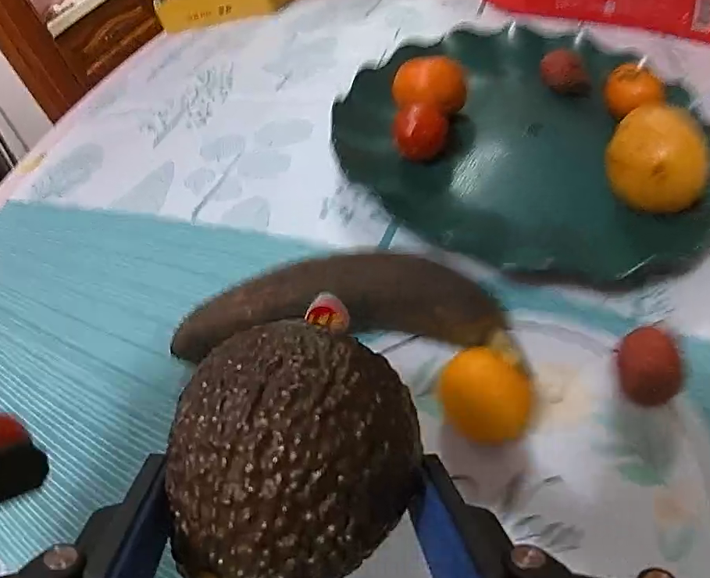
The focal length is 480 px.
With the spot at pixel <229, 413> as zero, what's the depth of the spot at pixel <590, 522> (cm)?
5.7 cm
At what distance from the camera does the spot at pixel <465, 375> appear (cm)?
16.2 cm
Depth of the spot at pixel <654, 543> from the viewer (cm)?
13.2 cm
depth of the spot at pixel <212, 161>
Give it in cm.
32.3 cm
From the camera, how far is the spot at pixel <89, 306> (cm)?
26.1 cm
